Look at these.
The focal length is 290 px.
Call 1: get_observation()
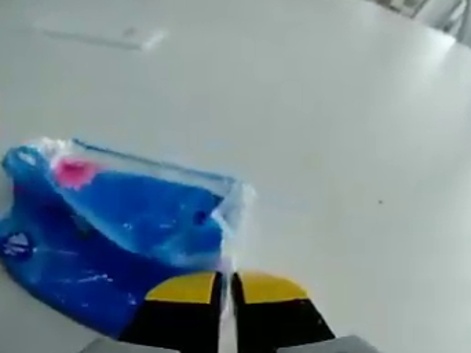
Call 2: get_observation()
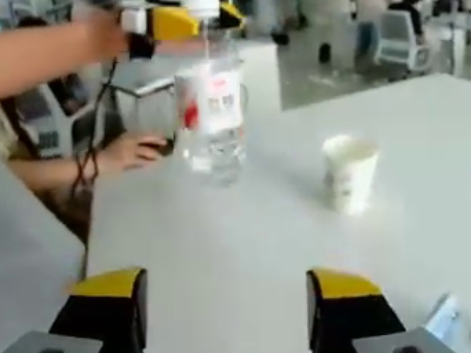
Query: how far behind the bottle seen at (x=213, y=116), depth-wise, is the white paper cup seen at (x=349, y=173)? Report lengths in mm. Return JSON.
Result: {"result_mm": 83}
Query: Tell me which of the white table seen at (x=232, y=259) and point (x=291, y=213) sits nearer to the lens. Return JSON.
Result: {"result": "white table seen at (x=232, y=259)"}
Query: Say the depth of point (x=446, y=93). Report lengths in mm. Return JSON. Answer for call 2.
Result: {"result_mm": 691}
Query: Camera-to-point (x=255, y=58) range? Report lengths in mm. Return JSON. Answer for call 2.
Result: {"result_mm": 1897}
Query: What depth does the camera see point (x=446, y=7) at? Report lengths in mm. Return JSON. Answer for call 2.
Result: {"result_mm": 2270}
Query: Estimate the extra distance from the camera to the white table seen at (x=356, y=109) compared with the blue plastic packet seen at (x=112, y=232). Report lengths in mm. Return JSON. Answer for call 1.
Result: {"result_mm": 136}
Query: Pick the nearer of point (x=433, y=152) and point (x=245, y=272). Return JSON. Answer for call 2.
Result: {"result": "point (x=245, y=272)"}
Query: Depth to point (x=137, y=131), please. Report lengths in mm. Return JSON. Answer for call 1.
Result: {"result_mm": 204}
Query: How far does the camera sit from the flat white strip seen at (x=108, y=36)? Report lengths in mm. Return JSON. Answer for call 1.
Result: {"result_mm": 304}
